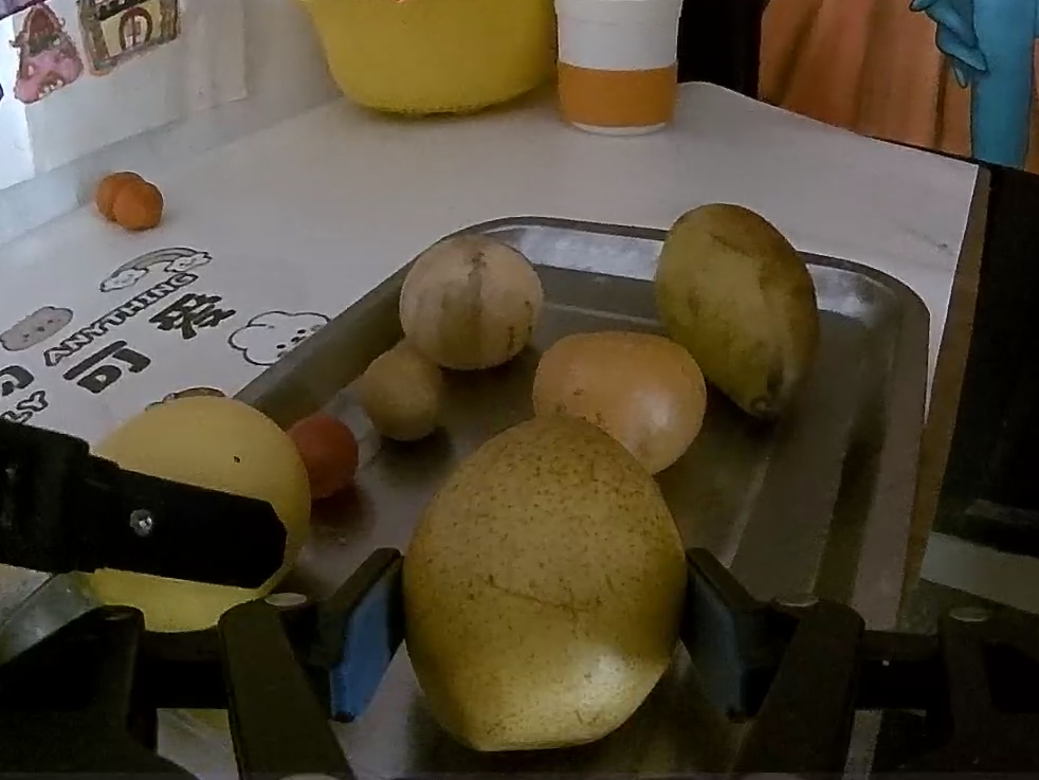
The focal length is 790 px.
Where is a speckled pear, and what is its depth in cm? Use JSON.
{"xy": [540, 579], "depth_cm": 11.6}
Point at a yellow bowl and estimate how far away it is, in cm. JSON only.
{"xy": [429, 60], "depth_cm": 49.0}
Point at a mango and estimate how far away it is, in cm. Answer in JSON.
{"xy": [741, 304], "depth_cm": 23.1}
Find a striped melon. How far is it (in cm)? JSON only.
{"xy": [471, 304], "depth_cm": 25.8}
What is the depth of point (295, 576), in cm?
19.9
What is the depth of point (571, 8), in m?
0.461
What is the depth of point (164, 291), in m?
0.343
